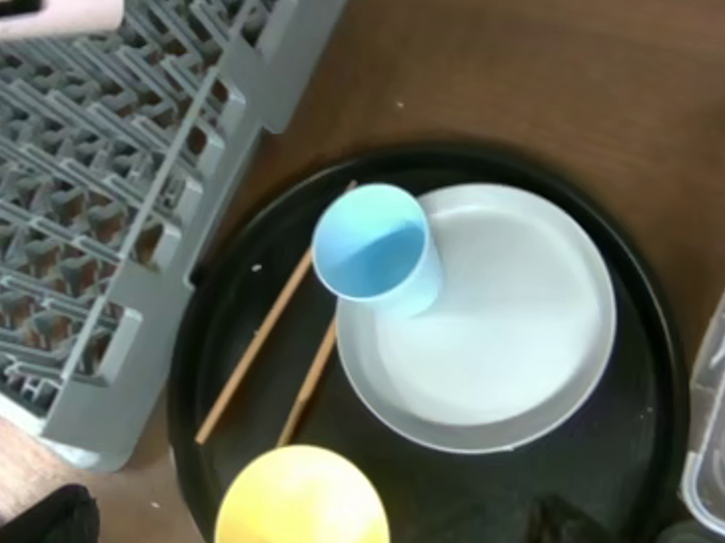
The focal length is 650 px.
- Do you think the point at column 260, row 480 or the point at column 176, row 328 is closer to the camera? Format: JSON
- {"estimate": "point at column 260, row 480"}
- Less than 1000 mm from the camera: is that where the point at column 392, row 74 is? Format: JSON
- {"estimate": true}
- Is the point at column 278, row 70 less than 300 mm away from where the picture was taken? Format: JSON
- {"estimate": false}
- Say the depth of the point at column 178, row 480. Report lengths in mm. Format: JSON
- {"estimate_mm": 481}
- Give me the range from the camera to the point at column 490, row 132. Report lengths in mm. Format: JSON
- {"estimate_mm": 514}
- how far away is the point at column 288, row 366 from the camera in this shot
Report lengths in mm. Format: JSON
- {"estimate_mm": 502}
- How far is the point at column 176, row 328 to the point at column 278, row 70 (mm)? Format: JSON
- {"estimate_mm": 231}
